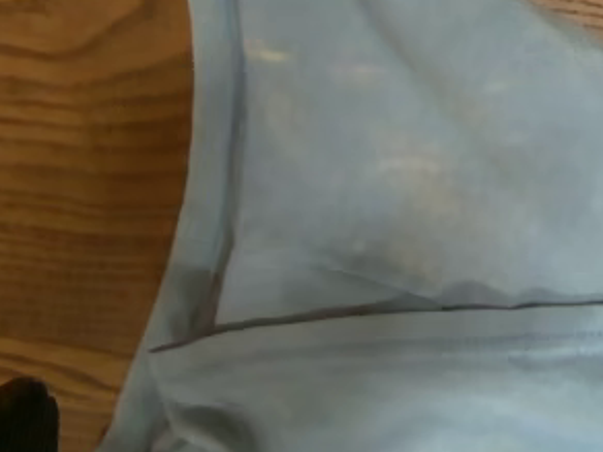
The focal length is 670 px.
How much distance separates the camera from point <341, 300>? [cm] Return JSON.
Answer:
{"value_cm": 22.8}
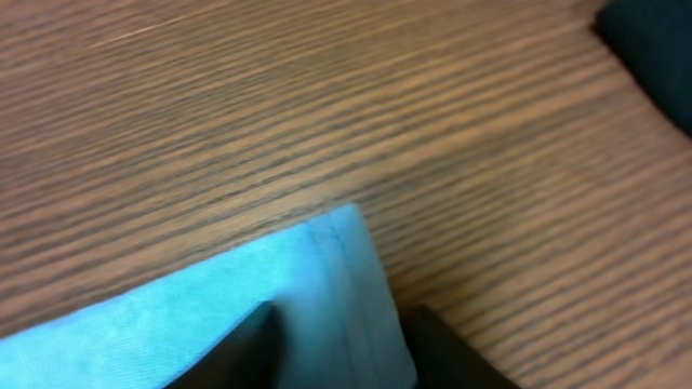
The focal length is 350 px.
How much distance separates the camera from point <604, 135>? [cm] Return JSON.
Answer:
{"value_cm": 11.4}
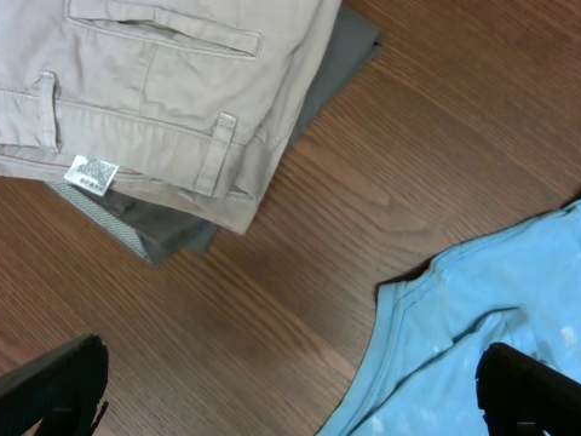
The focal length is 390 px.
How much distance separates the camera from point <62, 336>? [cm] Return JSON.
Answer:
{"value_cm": 31.4}
